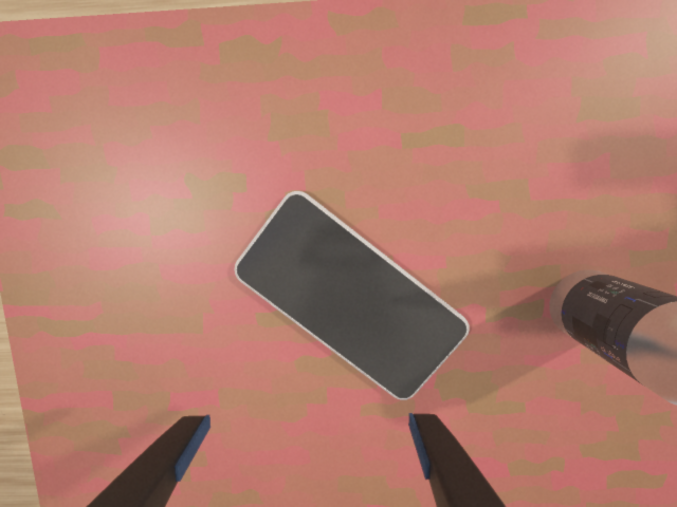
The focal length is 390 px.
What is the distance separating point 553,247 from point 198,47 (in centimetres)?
25.8

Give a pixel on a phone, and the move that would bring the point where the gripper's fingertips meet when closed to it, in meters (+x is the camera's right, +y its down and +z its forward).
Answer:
(350, 296), offset (0.017, -0.025, 0.129)

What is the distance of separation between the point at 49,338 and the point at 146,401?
81 millimetres

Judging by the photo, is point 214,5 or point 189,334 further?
point 189,334

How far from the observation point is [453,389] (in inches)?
10.58

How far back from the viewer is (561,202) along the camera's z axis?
0.808ft

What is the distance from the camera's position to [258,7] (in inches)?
9.25

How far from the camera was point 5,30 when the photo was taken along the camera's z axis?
242 mm

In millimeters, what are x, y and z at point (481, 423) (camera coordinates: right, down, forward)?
(100, 119, 272)

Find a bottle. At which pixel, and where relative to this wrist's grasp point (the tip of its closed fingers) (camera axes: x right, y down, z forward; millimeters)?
(622,325), offset (148, -17, 66)

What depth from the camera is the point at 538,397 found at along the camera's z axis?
267 millimetres

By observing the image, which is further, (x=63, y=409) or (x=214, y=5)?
(x=63, y=409)

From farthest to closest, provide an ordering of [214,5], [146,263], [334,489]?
[334,489], [146,263], [214,5]

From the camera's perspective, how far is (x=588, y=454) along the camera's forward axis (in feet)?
0.895

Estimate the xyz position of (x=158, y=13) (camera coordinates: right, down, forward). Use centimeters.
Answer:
(-11.0, -14.7, 23.7)

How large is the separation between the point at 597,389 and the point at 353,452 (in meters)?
0.174

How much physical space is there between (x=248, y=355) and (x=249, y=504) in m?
0.117

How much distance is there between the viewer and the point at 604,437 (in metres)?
0.270

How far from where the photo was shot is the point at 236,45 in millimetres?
239
